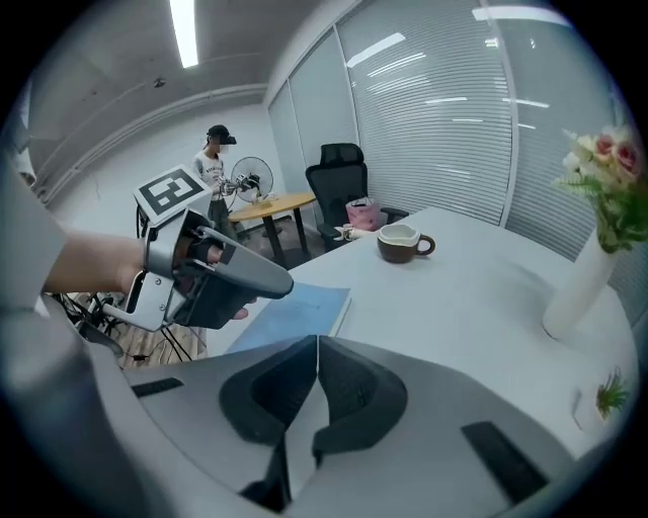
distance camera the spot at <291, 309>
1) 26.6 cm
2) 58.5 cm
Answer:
1)
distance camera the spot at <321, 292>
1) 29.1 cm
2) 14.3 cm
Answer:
1)
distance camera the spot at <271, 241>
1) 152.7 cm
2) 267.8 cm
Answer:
1)
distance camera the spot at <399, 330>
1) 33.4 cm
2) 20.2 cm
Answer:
2)
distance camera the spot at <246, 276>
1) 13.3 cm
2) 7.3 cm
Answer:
1)
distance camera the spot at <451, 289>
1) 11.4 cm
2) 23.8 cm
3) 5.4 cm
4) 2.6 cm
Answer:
2)
